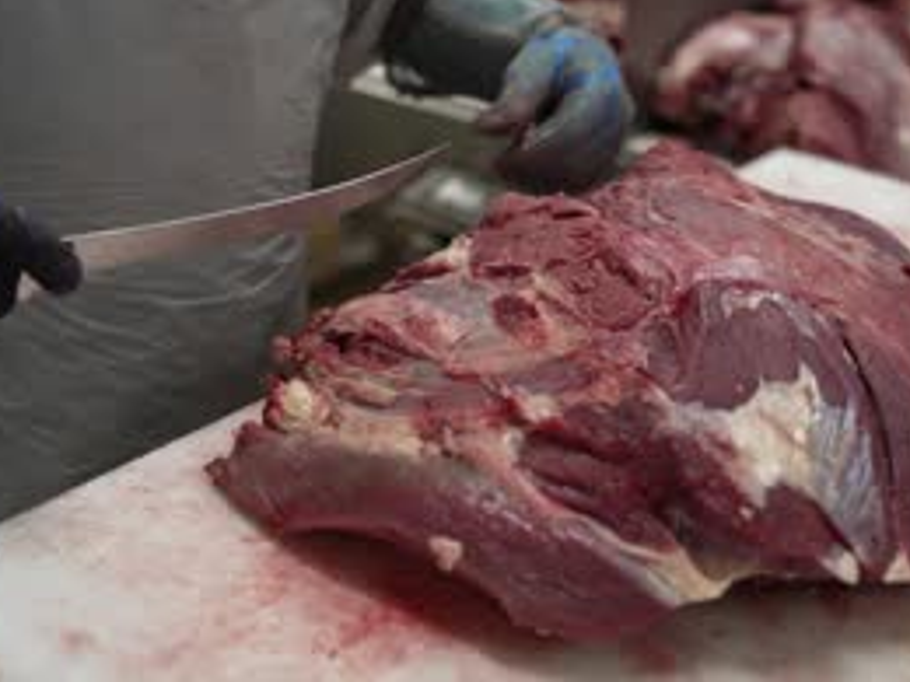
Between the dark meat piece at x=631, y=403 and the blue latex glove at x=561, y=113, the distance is 0.39 m.
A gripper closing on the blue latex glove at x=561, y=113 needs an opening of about 0.10 m.
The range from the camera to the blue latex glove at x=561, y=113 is 1.50 m.
